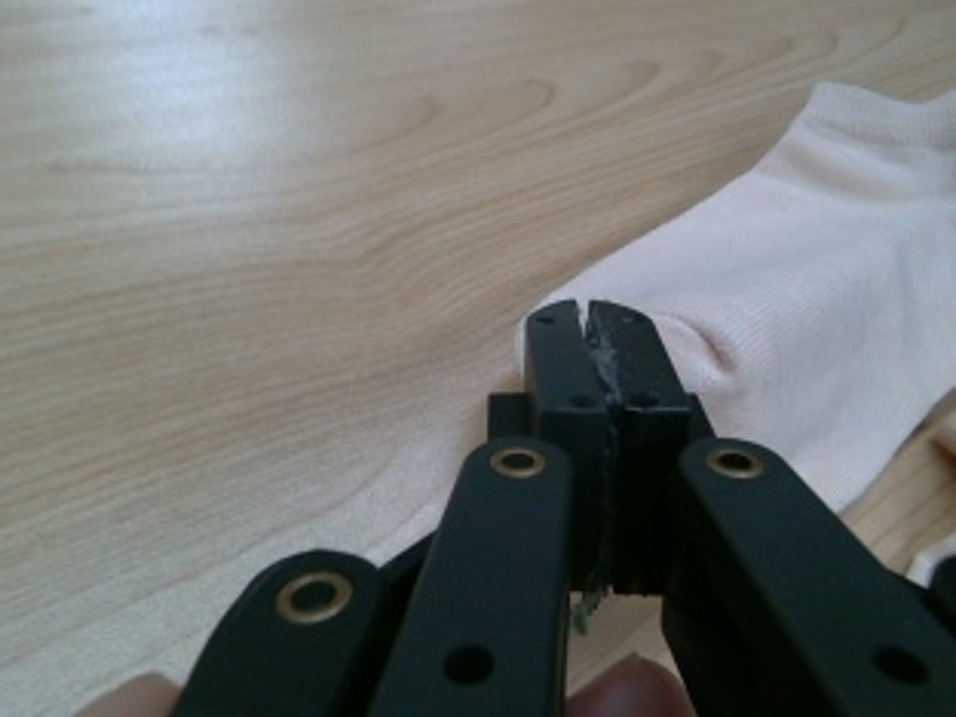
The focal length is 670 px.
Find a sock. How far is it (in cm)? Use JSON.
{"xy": [859, 271], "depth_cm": 15.6}
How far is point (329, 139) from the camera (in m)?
0.17
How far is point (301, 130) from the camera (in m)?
0.17
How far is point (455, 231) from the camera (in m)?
0.17
